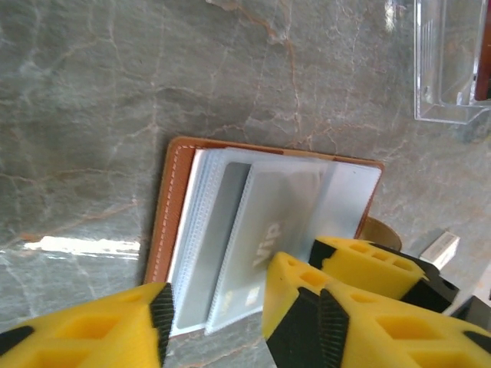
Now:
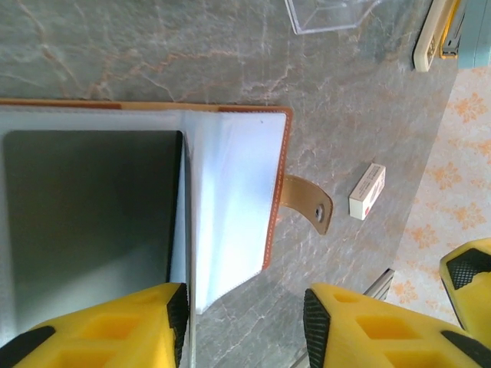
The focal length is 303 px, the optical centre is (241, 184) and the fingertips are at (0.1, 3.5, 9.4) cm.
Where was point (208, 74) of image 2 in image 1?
[358, 139]
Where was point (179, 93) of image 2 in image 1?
[340, 148]
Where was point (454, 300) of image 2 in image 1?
out of view
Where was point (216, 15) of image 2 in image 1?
[373, 104]
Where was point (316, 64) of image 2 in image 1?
[423, 141]
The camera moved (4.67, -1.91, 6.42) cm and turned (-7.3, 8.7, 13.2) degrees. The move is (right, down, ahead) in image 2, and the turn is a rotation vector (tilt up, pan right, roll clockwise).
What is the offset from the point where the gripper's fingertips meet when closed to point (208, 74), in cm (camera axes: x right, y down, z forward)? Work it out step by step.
In image 1: (358, 139)
Lens distortion: small
Corrected for the turn = (358, 139) rotated by (7.3, -8.7, -13.2) degrees = (293, 81)
Shift in x = 293 - 208 = 85 px
Pixels from centre = 293 - 241 = 52 px
Depth = (focal length * move right - pixels from centre * move ahead) / shift = (303 * 4.67 - 52 * 6.42) / 85 = (1415.01 - 333.84) / 85 = 1081.17 / 85 = 12.7 cm
Right of the camera = (x - centre x) * depth / focal length = (208 - 241) * 12.7 / 303 = -1.4 cm
Down from the camera = (y - centre y) * depth / focal length = (74 - 184) * 12.7 / 303 = -4.6 cm
From the fingertips = (right, down, depth) - fingertips = (-1.4, -4.6, 12.7) - (0.1, 3.5, 9.4) = (-1.5, -8.1, 3.3) cm
Between the fingers? no
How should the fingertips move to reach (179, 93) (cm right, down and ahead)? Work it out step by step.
In image 1: (340, 148)
Lens distortion: small
Corrected for the turn = (340, 148) rotated by (7.3, -8.7, -13.2) degrees = (278, 94)
Shift in x = 278 - 179 = 99 px
Pixels from centre = 278 - 241 = 37 px
Depth = (focal length * move right - pixels from centre * move ahead) / shift = (303 * 4.67 - 37 * 6.42) / 99 = (1415.01 - 237.54) / 99 = 1177.47 / 99 = 11.9 cm
Right of the camera = (x - centre x) * depth / focal length = (179 - 241) * 11.9 / 303 = -2.4 cm
Down from the camera = (y - centre y) * depth / focal length = (93 - 184) * 11.9 / 303 = -3.6 cm
From the fingertips = (right, down, depth) - fingertips = (-2.4, -3.6, 11.9) - (0.1, 3.5, 9.4) = (-2.5, -7.1, 2.5) cm
Between the fingers? no
